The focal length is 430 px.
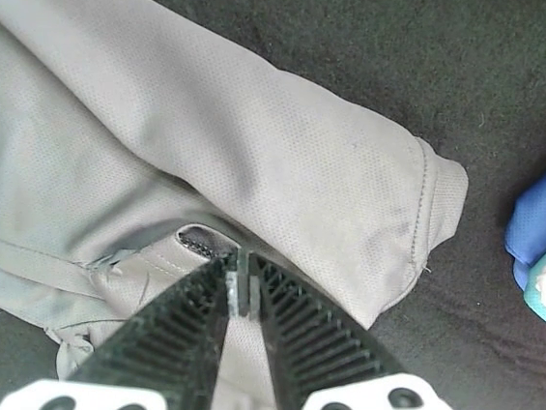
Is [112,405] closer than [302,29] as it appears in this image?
Yes

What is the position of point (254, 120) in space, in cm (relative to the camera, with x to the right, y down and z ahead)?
(-0.6, -2.7, 13.6)

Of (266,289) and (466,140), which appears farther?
(466,140)

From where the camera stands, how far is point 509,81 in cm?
19.1

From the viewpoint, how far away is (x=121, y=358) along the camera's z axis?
3.45 inches

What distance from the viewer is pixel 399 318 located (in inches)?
8.90

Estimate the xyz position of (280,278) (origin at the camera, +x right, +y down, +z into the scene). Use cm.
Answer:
(0.2, 2.0, 11.8)

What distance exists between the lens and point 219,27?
182mm

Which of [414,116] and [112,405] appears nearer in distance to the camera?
[112,405]

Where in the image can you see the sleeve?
(363, 209)

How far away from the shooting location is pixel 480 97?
19.3cm

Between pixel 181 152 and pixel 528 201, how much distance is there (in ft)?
0.53

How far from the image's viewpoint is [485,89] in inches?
7.56

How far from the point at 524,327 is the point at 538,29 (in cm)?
14.8

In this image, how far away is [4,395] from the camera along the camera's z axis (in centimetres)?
23.5

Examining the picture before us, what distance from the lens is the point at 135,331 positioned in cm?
9.5

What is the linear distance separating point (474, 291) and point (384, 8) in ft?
0.47

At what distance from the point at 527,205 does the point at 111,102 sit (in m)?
0.18
